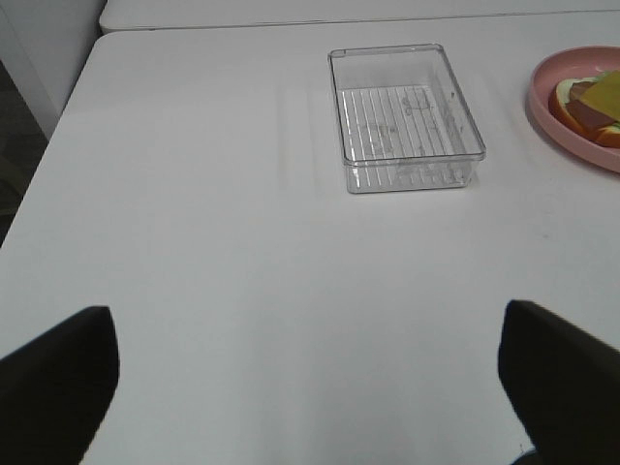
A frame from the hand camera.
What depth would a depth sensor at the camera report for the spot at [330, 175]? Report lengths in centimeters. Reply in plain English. Approximately 49.3 centimeters.
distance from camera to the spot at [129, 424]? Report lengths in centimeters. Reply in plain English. Close to 33.9 centimeters.
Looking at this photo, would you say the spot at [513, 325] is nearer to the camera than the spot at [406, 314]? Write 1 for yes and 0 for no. 1
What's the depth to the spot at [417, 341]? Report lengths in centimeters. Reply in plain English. Close to 37.4 centimeters.
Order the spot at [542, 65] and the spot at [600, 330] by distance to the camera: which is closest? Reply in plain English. The spot at [600, 330] is nearer the lens.
